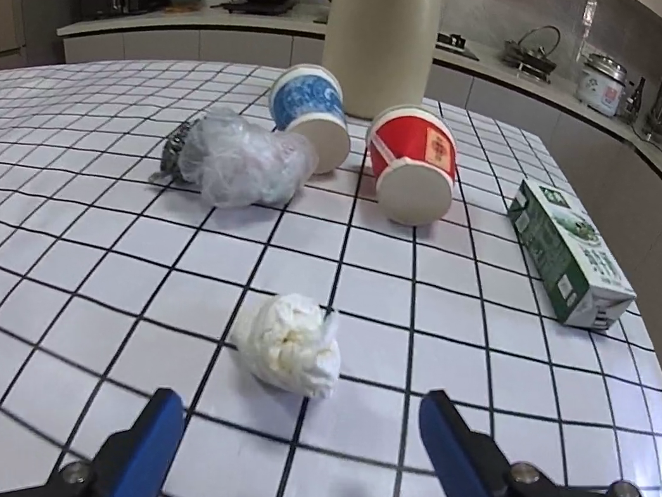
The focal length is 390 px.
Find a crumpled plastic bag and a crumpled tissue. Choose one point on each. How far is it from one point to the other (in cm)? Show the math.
Crumpled plastic bag: pixel (244, 165), depth ≈ 21.6 cm
Crumpled tissue: pixel (289, 344), depth ≈ 15.0 cm
Difference across the image ≈ 9.9 cm
Depth difference = 21.6 − 15.0 = 6.6 cm
Straight-line distance = √(difference across the image² + depth difference²) = √(9.9² + 6.6²) = 11.9 cm
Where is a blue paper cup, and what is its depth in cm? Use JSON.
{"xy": [311, 114], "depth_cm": 26.3}
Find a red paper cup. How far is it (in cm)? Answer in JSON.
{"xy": [412, 165], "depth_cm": 22.7}
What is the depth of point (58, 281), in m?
0.20
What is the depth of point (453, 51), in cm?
131.4
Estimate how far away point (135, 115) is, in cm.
36.6
